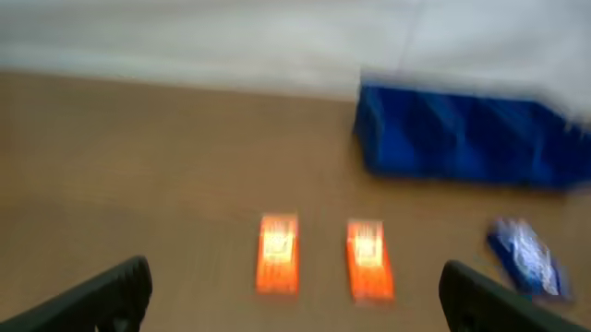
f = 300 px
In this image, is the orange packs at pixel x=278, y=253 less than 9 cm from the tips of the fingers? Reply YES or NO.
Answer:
NO
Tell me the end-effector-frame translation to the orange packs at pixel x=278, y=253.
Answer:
left: 1.9 cm, down: 12.4 cm, forward: 14.4 cm
